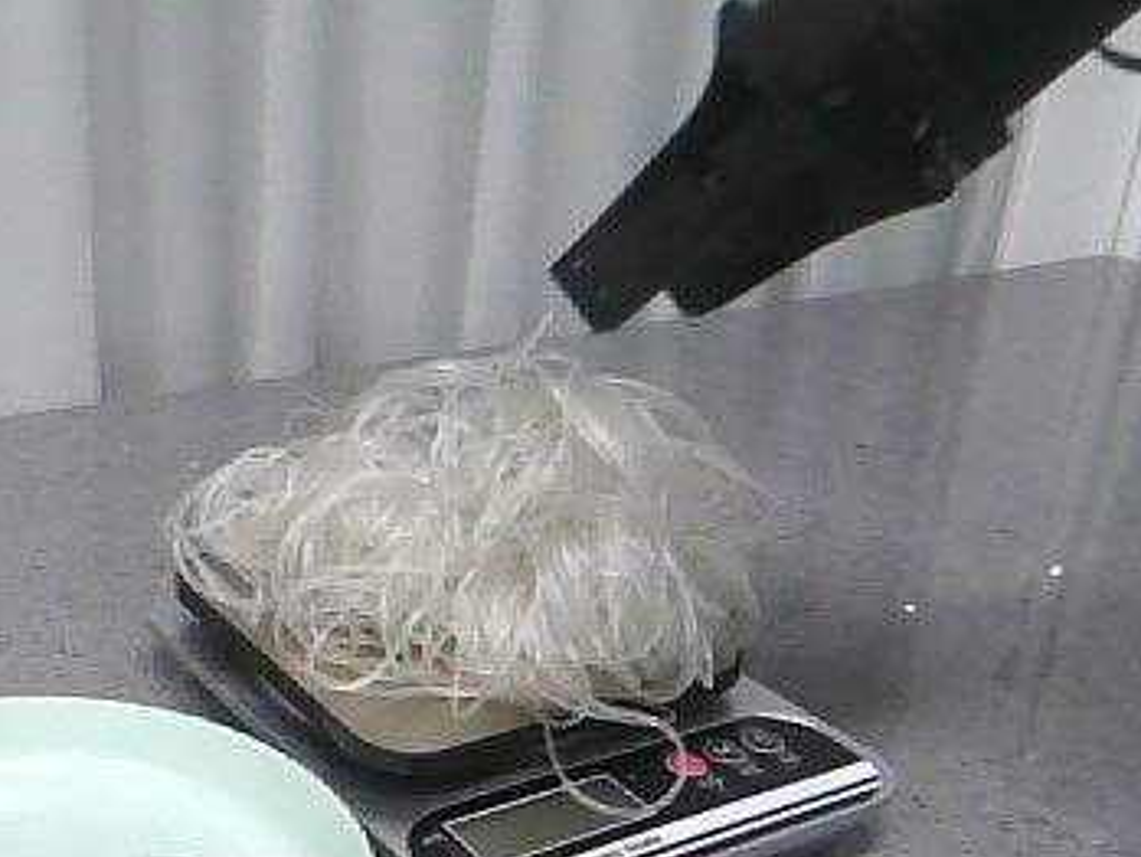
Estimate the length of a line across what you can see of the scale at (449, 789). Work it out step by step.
True span ≈ 17.2 cm
Opposite edges: (253, 730), (871, 819)
Span in the image = √((871 − 253)² + (819 − 730)²) = 624 px
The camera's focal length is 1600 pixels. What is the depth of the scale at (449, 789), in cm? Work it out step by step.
Depth = focal length × true span ÷ span in the image = 1600 × 17.2 ÷ 624 = 44.1 cm
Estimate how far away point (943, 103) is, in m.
0.366
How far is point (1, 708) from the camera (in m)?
0.461
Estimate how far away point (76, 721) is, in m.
0.462
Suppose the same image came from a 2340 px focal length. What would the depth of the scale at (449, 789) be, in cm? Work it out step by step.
Depth = focal length × true span ÷ span in the image = 2340 × 17.2 ÷ 624 = 64.5 cm
